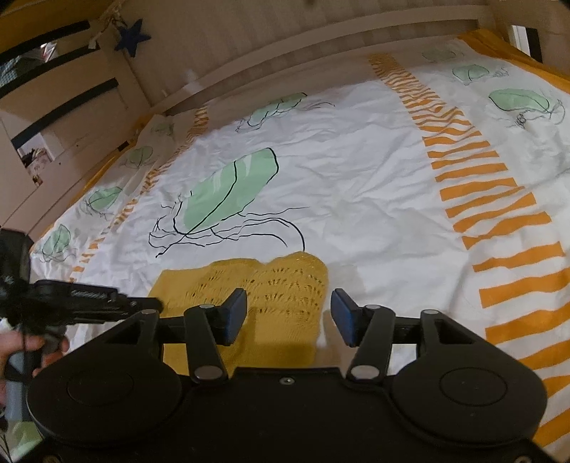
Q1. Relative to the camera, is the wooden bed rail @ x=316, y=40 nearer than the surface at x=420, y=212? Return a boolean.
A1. False

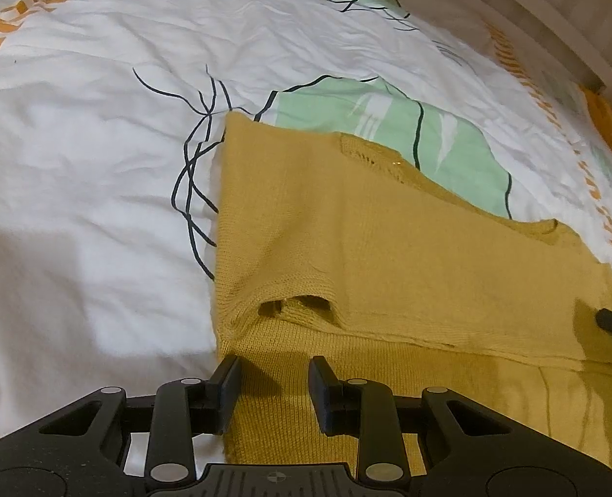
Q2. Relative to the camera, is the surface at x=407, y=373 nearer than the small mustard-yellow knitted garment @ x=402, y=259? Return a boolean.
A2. True

